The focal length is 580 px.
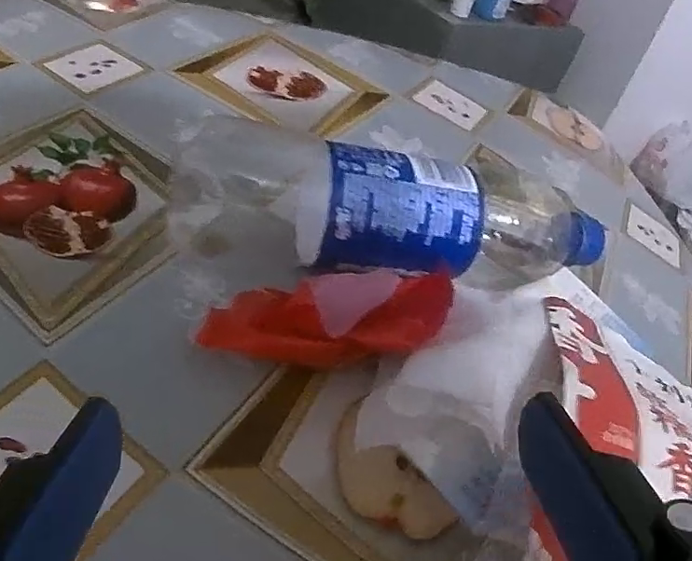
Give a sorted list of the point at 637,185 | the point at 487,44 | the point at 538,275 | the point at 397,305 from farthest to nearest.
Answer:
1. the point at 487,44
2. the point at 637,185
3. the point at 538,275
4. the point at 397,305

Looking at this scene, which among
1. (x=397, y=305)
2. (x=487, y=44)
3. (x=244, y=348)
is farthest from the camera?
(x=487, y=44)

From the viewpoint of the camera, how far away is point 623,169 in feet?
1.681

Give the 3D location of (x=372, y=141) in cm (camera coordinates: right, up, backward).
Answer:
(1.9, 9.9, -39.9)

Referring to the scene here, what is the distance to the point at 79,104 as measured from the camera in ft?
1.087

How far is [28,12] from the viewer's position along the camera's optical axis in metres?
0.401

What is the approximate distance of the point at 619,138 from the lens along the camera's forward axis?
1.417 meters

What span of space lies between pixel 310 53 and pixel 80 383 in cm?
36.3

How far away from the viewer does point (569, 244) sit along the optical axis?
312 mm

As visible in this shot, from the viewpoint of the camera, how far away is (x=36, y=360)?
0.207m

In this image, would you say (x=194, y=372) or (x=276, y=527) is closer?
(x=276, y=527)

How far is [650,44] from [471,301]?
4.273ft

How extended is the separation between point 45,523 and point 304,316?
0.166 meters

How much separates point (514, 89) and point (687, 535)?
55.4 centimetres

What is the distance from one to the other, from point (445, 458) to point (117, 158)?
240 mm

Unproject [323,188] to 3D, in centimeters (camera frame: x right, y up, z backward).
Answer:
(-1.0, 4.0, -24.7)

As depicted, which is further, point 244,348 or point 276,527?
point 244,348

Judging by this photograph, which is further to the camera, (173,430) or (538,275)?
(538,275)

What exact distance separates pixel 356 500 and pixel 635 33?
1.421 metres

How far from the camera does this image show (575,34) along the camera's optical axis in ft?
3.983

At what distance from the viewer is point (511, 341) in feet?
0.689

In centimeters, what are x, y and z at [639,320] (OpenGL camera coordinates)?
(20.0, -2.9, -35.3)

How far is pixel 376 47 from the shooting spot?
51.9cm
